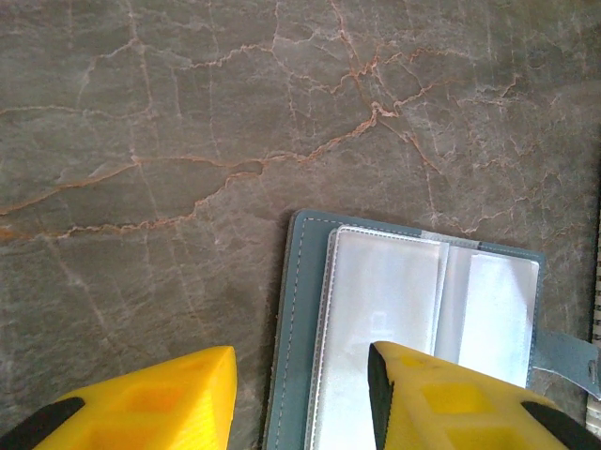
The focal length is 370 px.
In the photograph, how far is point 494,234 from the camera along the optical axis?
184mm

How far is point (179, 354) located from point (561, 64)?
26.2 cm

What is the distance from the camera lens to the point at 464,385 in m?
0.069

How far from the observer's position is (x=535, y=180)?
20.6cm

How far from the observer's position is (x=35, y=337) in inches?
3.34

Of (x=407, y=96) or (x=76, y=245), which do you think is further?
(x=407, y=96)

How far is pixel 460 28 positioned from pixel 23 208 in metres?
0.184

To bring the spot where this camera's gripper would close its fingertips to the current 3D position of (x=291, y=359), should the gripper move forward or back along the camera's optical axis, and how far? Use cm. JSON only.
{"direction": "forward", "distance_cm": 2.3}

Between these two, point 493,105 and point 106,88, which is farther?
point 493,105

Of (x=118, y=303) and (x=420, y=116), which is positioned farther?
(x=420, y=116)

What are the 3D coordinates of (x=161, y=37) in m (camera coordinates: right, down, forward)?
(-0.036, -0.051, 0.099)

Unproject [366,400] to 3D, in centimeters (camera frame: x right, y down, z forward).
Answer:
(2.5, 6.1, 12.7)

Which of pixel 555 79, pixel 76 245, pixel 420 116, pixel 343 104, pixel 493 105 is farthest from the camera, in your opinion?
pixel 555 79

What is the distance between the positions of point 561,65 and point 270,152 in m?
0.210

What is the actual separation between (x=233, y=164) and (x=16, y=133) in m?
0.053

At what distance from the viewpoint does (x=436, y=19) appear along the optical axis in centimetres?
15.9

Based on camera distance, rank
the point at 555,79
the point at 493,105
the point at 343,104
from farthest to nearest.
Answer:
the point at 555,79, the point at 493,105, the point at 343,104

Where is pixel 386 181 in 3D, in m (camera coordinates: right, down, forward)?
(0.035, -0.017, 0.144)

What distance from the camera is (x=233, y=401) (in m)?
0.092

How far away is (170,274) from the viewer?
10.1 centimetres

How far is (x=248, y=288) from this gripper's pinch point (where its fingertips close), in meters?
0.030

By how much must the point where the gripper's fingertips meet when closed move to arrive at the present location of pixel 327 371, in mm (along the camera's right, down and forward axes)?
(9, 13, 26)

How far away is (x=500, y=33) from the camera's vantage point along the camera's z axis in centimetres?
18.6

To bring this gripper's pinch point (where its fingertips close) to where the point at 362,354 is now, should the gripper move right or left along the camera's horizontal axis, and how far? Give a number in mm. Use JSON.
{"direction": "right", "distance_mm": 22}

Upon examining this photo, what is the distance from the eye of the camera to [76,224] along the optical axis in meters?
0.089

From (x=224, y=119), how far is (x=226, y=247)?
38mm

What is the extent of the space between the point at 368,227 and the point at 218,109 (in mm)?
64
